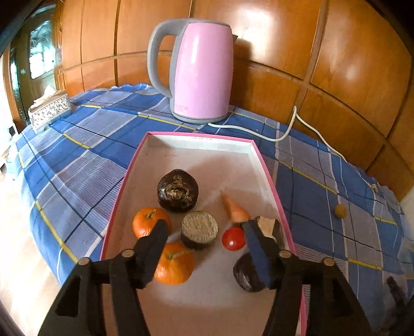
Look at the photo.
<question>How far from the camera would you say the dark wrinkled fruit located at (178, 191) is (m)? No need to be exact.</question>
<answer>Estimated at 0.16 m.</answer>
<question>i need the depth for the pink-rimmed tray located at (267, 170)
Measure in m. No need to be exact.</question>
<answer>0.22 m, roughly.</answer>
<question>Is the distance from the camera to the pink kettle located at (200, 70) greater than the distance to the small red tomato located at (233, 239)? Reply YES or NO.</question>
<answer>YES</answer>
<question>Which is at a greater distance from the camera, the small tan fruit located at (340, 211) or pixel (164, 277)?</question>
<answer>My answer is the small tan fruit located at (340, 211).</answer>
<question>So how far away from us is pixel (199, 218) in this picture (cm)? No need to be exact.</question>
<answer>Somewhere near 15 cm.</answer>
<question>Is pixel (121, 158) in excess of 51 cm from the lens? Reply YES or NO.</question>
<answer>NO</answer>
